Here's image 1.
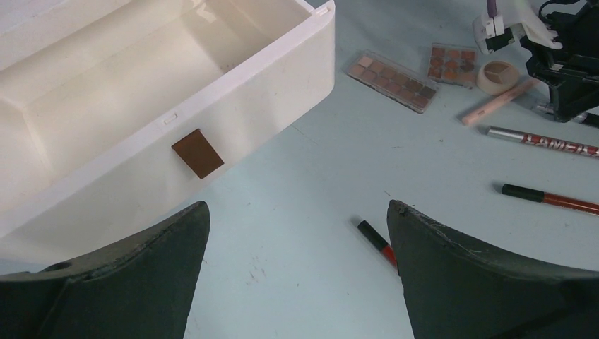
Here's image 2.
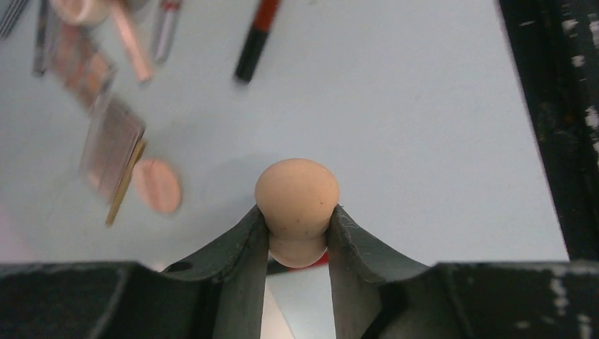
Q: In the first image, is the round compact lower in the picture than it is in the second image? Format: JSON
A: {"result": "no"}
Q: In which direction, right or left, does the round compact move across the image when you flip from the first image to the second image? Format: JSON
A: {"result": "left"}
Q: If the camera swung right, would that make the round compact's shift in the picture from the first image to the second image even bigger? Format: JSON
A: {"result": "yes"}
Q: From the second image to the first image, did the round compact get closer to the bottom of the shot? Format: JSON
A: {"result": "no"}
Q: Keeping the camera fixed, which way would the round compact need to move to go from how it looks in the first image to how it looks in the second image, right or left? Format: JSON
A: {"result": "left"}
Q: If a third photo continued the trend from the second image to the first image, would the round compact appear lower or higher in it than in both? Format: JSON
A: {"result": "higher"}
